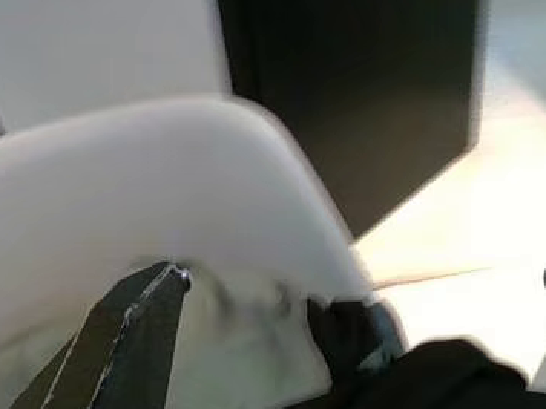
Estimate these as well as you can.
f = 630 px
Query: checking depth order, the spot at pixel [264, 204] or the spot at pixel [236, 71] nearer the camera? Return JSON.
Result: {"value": "spot at pixel [264, 204]"}
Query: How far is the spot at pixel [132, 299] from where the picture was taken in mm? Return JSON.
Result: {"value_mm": 92}
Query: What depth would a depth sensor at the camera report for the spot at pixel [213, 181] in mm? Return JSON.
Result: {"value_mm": 394}
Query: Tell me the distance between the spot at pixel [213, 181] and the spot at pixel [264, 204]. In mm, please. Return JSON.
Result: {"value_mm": 35}
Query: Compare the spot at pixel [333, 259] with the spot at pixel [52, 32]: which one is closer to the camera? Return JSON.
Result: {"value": "spot at pixel [333, 259]"}
